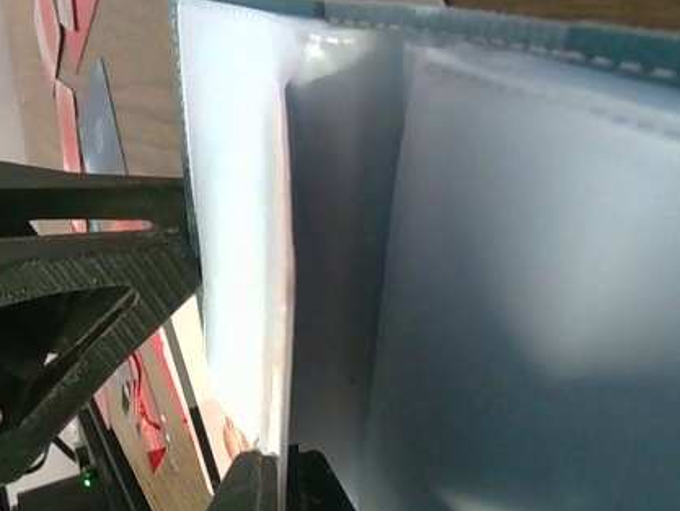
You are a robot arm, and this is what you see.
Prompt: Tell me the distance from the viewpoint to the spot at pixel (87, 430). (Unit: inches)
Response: Its depth is about 19.1 in.

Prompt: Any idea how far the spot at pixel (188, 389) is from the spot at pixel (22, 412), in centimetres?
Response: I'd say 6.8 cm.

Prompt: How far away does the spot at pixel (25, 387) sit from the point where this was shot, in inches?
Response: 6.2 in, roughly.

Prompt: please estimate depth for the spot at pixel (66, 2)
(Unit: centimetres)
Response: The camera is 28.2 cm from the spot at pixel (66, 2).

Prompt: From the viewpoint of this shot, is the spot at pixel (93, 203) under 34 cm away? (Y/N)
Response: Y

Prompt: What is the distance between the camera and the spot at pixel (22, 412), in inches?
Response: About 6.0 in from the camera.

